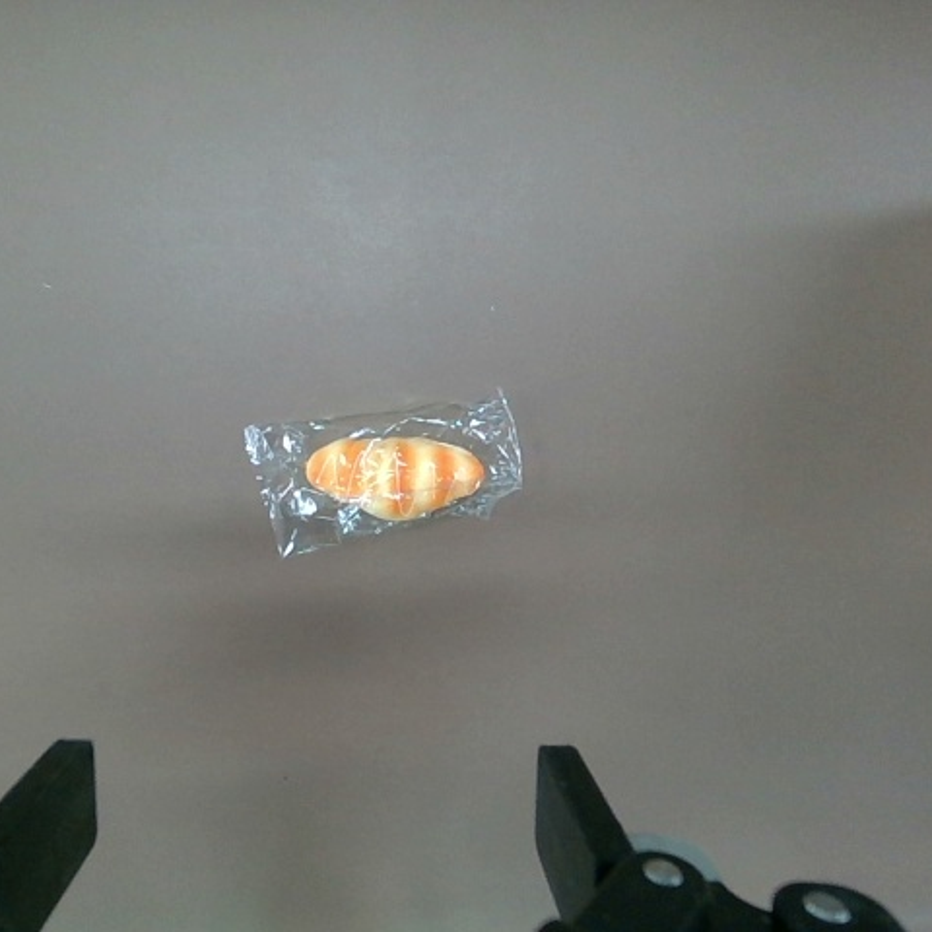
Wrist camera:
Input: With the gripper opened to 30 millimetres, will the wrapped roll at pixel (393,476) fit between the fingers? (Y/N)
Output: N
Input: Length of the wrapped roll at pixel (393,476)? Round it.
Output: approximately 13 centimetres
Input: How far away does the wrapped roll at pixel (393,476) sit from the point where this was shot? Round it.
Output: approximately 54 centimetres
